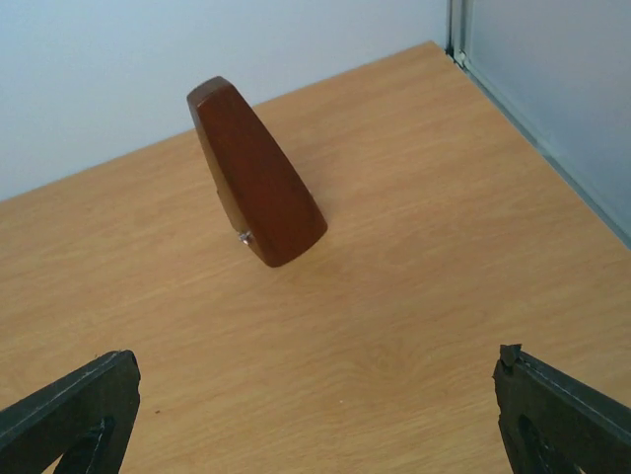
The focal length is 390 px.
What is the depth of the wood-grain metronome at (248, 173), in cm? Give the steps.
Real span ≈ 20.3 cm
Endpoints: (195, 89), (299, 254)
Span in the image = √((299 − 195)² + (254 − 89)²) = 195 px
Depth = focal length × real span ÷ span in the image = 390 × 20.3 ÷ 195 = 40.6 cm
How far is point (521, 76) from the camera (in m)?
0.50
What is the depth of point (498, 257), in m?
0.39
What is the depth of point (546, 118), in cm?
47.2
